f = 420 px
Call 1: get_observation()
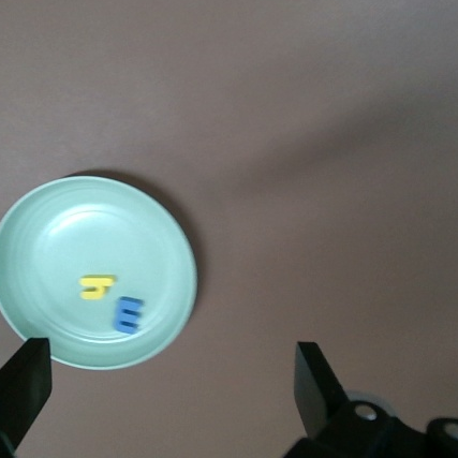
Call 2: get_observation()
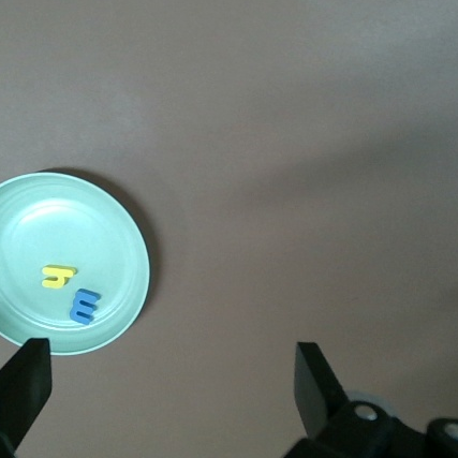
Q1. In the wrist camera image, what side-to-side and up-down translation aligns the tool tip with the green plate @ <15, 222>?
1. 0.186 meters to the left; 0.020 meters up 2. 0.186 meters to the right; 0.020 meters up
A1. 1.

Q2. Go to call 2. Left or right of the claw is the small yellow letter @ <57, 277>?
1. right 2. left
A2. 2.

